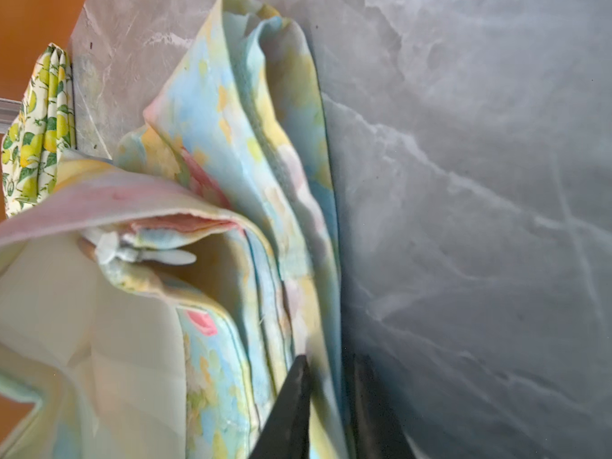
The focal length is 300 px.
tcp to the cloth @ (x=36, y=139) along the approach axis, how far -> Roughly 0.251 m
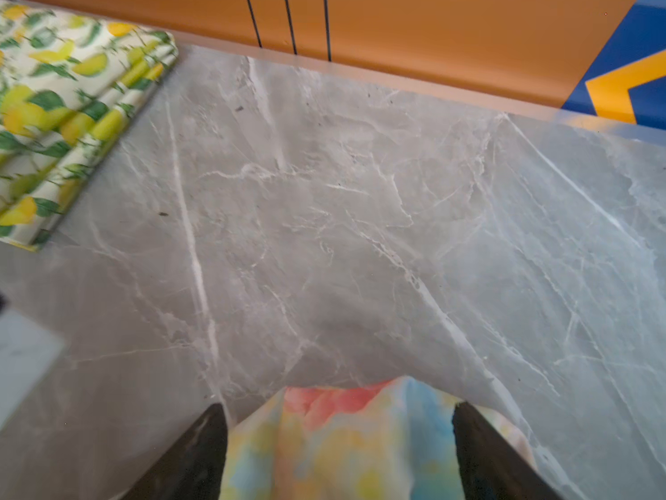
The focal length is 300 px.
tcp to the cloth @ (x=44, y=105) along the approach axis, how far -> Roughly 0.149 m
